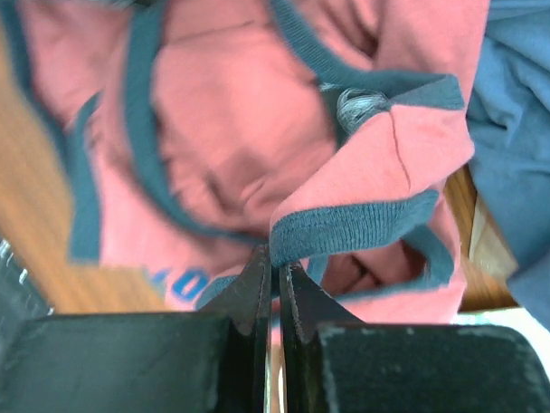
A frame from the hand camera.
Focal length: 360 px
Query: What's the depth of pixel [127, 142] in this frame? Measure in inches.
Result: 7 in
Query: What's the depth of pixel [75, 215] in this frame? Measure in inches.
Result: 7 in
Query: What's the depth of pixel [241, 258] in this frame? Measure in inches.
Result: 8 in
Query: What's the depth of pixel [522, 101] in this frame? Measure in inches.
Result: 7 in
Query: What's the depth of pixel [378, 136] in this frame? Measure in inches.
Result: 5 in
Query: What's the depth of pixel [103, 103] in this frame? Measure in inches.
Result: 6 in
